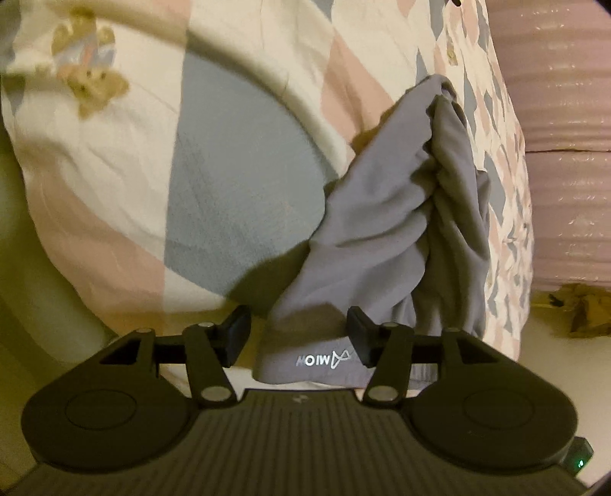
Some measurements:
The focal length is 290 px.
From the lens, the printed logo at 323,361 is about 14 centimeters away.
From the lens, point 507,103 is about 74 centimeters away.
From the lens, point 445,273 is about 20 centimeters away.
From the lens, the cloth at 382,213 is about 17 centimeters away.
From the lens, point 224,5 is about 10 centimeters away.
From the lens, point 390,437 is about 5 centimeters away.
